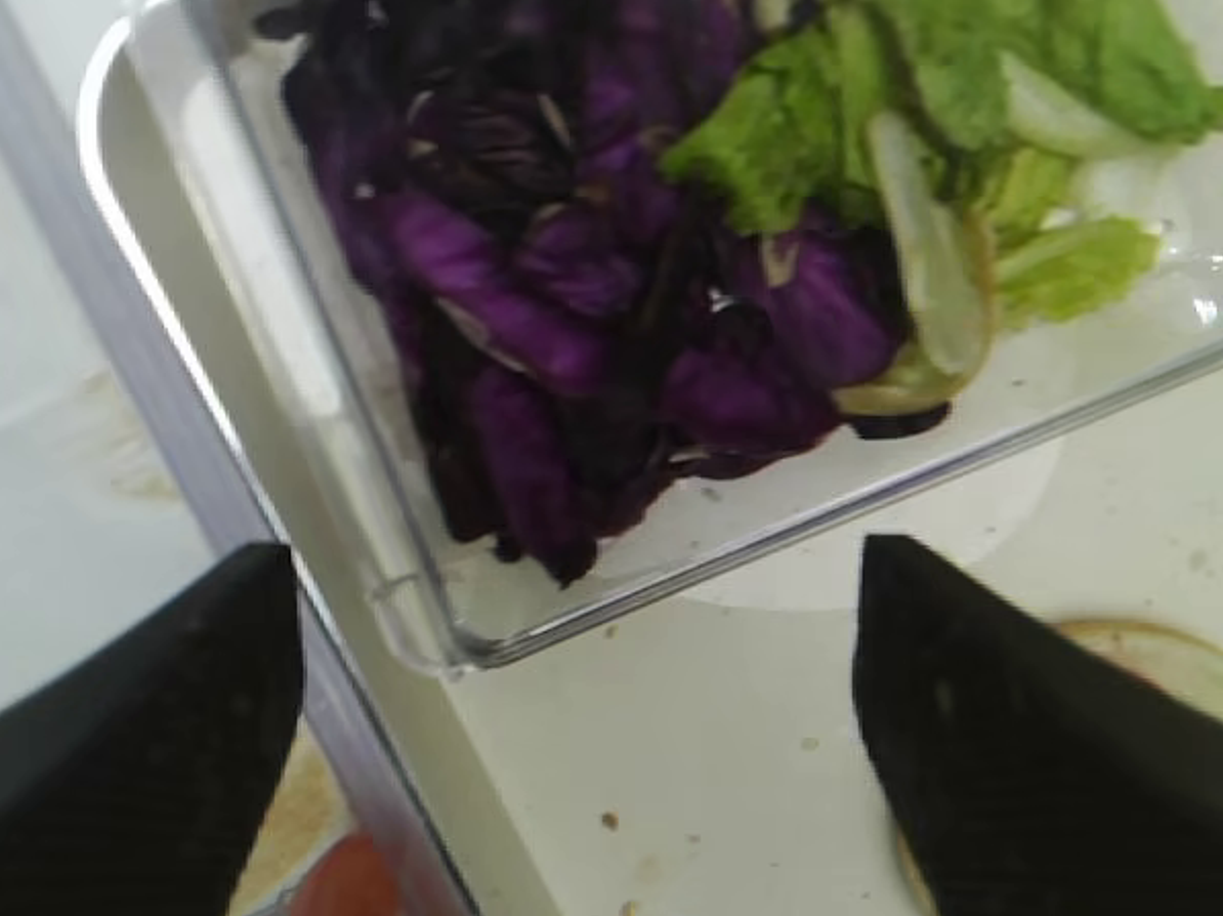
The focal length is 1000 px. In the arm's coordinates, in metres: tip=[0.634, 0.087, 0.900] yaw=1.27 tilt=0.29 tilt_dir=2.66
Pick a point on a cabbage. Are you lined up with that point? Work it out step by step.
Cabbage: pixel (591, 324)
Spot straight below the gripper: (552, 483)
Gap right in the picture ≈ 0.007 m
Gap up in the picture ≈ 0.032 m
Picture right, in the arm's axes = (cos(yaw), sin(yaw)) = (cos(1.27), sin(1.27)) = (0.296, 0.955)
Picture up, in the arm's axes = (-sin(yaw), cos(yaw)) = (-0.955, 0.296)
Move = gap right × picture right + gap up × picture up = 0.007 × (0.296, 0.955) + 0.032 × (-0.955, 0.296) = (-0.028, 0.016) m
Goal = tip + move = (0.634, 0.087) + (-0.028, 0.016) = (0.606, 0.103) m
Distance to move = √((-0.028)² + 0.016²) = 0.032 m
Lined up (within 0.02 m)? 0.032 ≥ 0.02, so no
